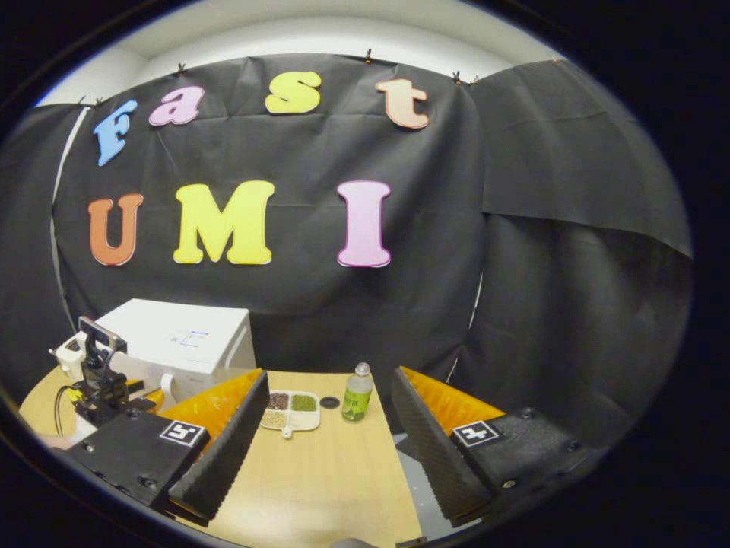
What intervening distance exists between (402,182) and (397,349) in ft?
2.166

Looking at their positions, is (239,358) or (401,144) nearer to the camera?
(239,358)

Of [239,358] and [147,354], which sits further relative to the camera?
[239,358]

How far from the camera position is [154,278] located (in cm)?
65.7

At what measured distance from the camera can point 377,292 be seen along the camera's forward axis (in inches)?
32.72

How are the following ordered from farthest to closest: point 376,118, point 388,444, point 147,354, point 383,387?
1. point 383,387
2. point 376,118
3. point 388,444
4. point 147,354

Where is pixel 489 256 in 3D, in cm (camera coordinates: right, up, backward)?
(44.5, 7.8, -81.5)

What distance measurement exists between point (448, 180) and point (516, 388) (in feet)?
2.687

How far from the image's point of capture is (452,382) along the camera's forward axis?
0.944m

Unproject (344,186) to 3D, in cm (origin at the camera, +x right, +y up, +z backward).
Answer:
(-5.3, 30.8, -73.0)

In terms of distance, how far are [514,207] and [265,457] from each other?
100.7 cm

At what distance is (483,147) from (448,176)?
21.1 cm

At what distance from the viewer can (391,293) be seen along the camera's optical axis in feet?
2.755

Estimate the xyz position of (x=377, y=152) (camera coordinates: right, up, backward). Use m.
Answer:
(0.058, 0.440, -0.720)

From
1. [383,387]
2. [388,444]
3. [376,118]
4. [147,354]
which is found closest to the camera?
[147,354]

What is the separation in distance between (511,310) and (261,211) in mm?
879

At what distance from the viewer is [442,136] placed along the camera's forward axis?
71.3cm

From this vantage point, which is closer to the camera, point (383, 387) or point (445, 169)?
point (445, 169)

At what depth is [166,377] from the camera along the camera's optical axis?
1.044 ft

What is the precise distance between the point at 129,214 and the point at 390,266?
37.80 inches

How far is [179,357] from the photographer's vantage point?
354 mm

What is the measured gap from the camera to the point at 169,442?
0.038 meters

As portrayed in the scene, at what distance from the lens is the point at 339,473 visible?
367mm
